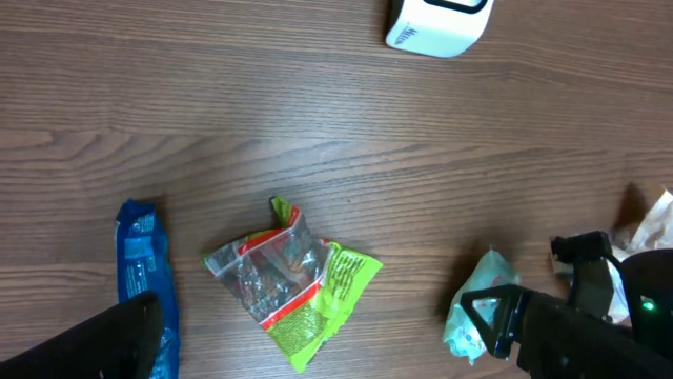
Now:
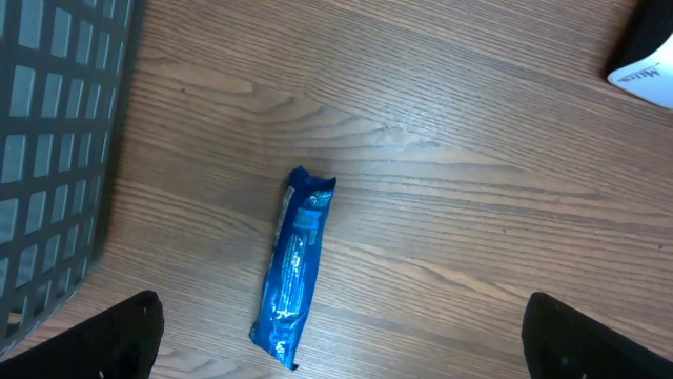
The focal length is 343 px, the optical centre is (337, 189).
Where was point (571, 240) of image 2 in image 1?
[410, 191]
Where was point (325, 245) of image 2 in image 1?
[180, 268]
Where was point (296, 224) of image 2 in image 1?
[127, 256]
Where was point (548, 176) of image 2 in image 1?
[370, 141]
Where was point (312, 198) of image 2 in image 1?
[136, 225]
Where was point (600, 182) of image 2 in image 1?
[417, 133]
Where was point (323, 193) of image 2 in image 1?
[144, 217]
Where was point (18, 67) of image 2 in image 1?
out of view
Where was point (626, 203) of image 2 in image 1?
[444, 145]
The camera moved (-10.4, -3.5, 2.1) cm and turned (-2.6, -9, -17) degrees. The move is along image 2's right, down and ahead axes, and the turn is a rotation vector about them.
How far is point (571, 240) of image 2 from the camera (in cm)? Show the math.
Match in image 1: (410, 191)
Lens distortion: small
Corrected for the turn = (410, 191) rotated by (2.6, 9, 17) degrees = (466, 206)
Shift in x = 466 - 571 = -105 px
Pixels from centre = 466 - 337 = 129 px
Depth = (focal length * move right - pixels from centre * move ahead) / shift = (343 * (-10.4) - 129 * 2.1) / (-105) = (-3567.2 - 270.9) / (-105) = -3838.1 / (-105) = 36.6 cm
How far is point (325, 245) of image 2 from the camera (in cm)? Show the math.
Match in image 1: (180, 268)
Lens distortion: small
Corrected for the turn = (180, 268) rotated by (2.6, 9, 17) degrees = (229, 209)
Shift in x = 229 - 325 = -96 px
Pixels from centre = 229 - 337 = -108 px
Depth = (focal length * move right - pixels from centre * move ahead) / shift = (343 * (-10.4) - (-108) * 2.1) / (-96) = (-3567.2 - (-226.8)) / (-96) = -3340.4 / (-96) = 34.8 cm
